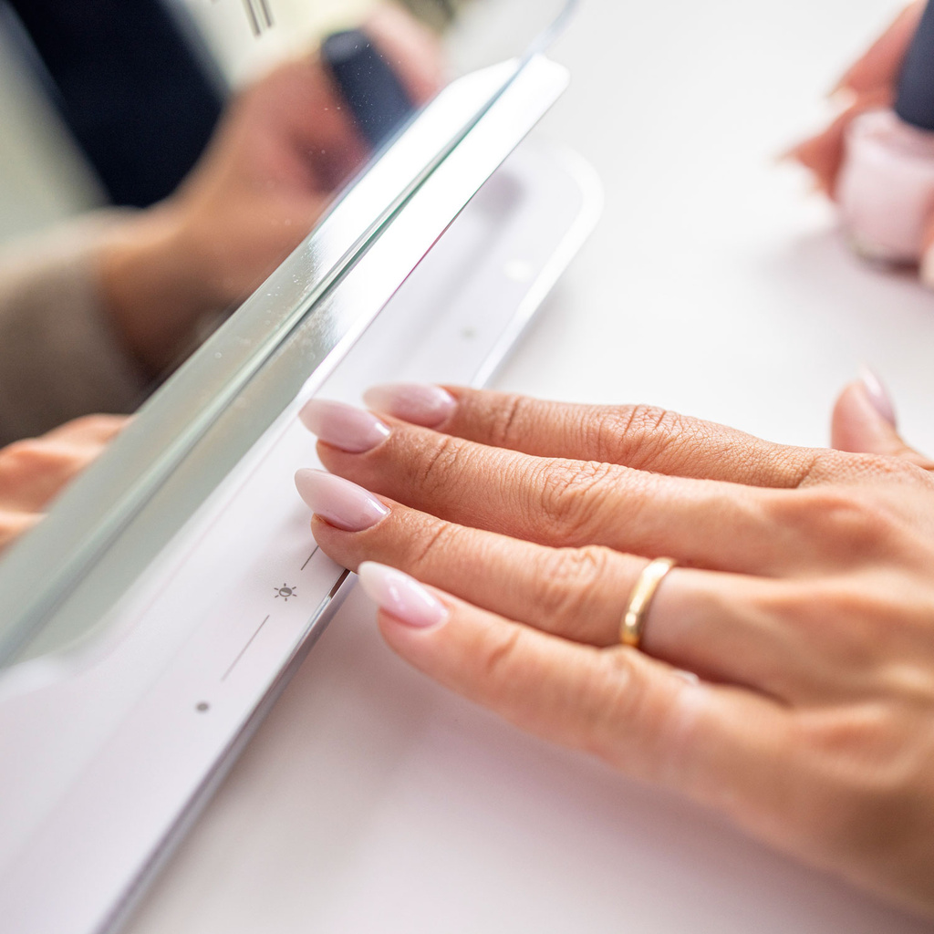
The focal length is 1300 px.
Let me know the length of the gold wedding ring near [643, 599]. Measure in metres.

0.018

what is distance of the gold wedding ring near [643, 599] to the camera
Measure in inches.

9.8

